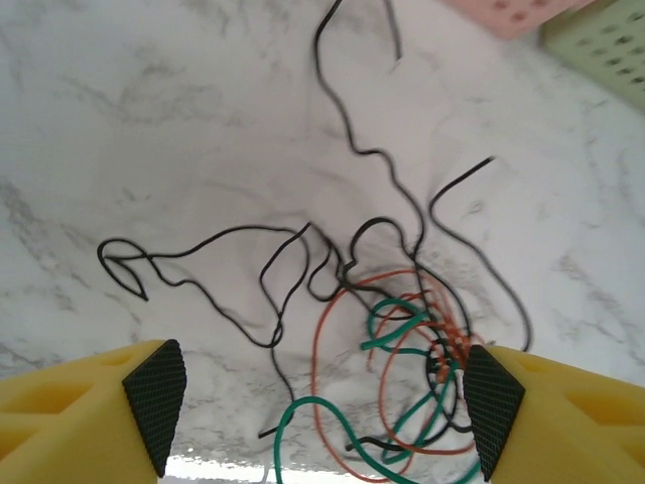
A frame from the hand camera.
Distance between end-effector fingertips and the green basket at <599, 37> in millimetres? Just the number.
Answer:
287
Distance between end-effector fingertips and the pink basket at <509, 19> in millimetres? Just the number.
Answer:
256
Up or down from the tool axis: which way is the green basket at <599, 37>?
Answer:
up
